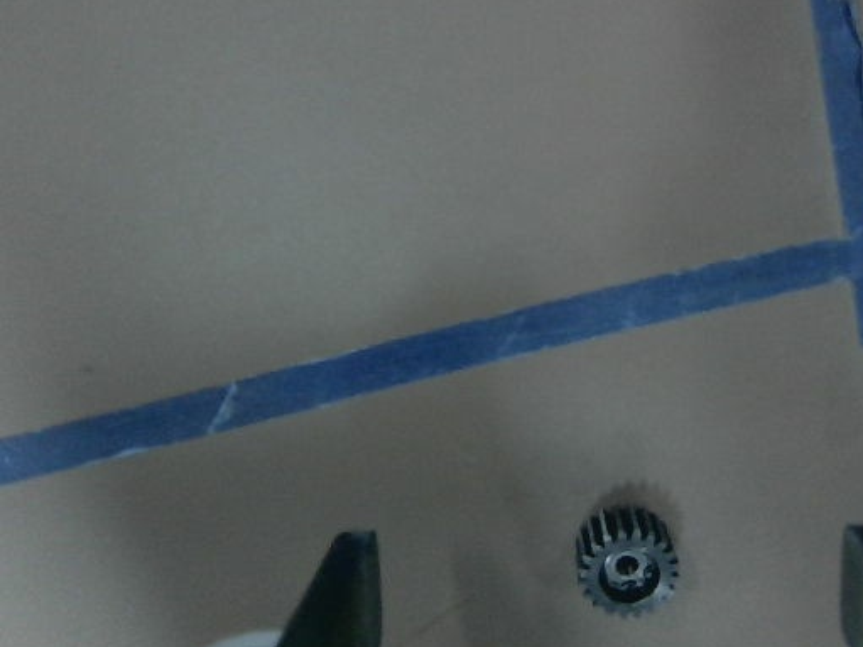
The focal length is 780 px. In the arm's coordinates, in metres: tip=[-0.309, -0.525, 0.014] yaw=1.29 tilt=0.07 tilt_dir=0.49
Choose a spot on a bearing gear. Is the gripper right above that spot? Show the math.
Bearing gear: at (629, 566)
Where the gripper would land: (598, 517)
Offset right in the picture ≈ 0.008 m
Offset up in the picture ≈ -0.012 m
Picture right, in the arm's axes = (cos(yaw), sin(yaw)) = (cos(1.29), sin(1.29)) = (0.277, 0.961)
Picture up, in the arm's axes = (-sin(yaw), cos(yaw)) = (-0.961, 0.277)
Move = offset right × picture right + offset up × picture up = 0.008 × (0.277, 0.961) + (-0.012) × (-0.961, 0.277) = (0.014, 0.004) m
Target = tip + move = (-0.309, -0.525) + (0.014, 0.004) = (-0.295, -0.521) m
Distance to move = √(0.014² + 0.004²) = 0.015 m
Lined up (within 0.02 m)? 0.015 < 0.02, so yes
